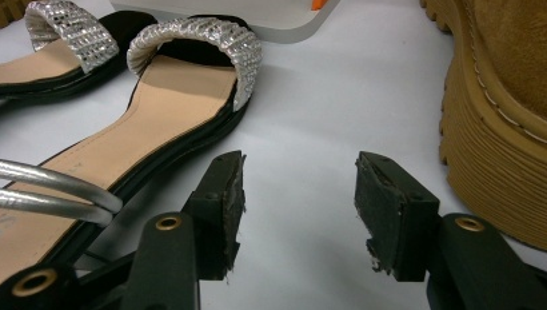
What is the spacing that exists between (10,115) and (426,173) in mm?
298

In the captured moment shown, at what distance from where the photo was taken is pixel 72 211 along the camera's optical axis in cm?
9.3

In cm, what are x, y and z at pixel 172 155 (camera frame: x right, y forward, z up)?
(-4.9, 14.2, 0.0)

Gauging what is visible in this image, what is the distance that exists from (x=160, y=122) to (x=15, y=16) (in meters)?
0.33

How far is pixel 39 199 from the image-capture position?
0.09 metres

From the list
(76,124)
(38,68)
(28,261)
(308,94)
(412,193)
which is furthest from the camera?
(38,68)

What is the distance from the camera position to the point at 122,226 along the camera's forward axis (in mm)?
150

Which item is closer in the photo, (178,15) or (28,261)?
(28,261)

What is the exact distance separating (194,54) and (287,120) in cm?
8.6

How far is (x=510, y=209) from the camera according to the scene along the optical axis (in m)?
0.11

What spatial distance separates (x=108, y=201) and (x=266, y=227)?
2.66 inches

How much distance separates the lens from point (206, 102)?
0.17 meters

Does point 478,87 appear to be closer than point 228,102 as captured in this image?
Yes

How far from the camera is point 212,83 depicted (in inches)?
7.19

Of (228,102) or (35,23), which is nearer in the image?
(228,102)

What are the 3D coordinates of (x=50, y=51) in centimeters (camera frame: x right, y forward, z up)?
(-19.0, 24.6, 8.8)

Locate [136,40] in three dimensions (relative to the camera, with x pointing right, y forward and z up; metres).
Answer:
(-0.087, 0.184, 0.073)

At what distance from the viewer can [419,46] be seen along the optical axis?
195 mm

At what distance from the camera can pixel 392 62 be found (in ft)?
0.62

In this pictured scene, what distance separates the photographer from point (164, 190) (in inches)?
6.28

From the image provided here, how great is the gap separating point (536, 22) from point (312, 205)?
0.336 ft

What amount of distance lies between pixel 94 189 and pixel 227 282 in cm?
6.6

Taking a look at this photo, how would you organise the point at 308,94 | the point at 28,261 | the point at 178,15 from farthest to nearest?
1. the point at 178,15
2. the point at 308,94
3. the point at 28,261
